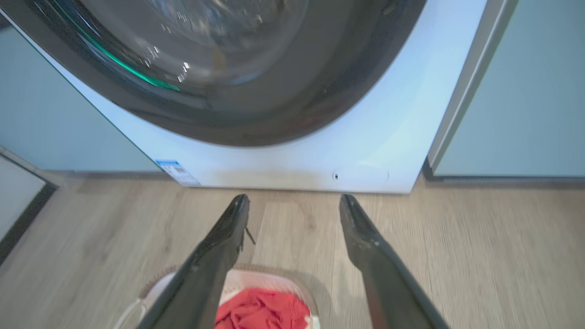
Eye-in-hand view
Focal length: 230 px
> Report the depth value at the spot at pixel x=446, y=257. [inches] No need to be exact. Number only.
17
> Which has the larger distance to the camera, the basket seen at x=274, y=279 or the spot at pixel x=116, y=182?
spot at pixel x=116, y=182
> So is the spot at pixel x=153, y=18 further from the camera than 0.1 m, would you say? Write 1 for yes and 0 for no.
1
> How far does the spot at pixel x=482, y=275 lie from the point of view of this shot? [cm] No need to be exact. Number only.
41
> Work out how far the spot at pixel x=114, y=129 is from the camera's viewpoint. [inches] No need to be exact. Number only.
19
